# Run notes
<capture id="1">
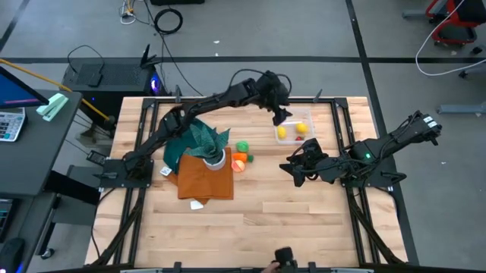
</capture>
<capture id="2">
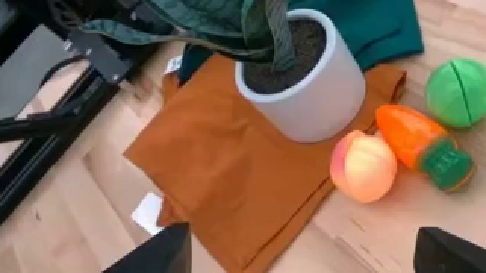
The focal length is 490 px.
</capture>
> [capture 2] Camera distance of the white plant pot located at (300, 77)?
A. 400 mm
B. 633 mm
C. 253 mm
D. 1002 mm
A
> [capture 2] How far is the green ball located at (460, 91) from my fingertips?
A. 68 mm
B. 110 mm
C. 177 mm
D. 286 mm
D
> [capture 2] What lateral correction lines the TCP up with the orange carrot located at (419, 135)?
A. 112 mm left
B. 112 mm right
B
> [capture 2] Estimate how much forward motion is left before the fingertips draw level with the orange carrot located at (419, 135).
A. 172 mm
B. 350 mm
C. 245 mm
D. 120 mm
C
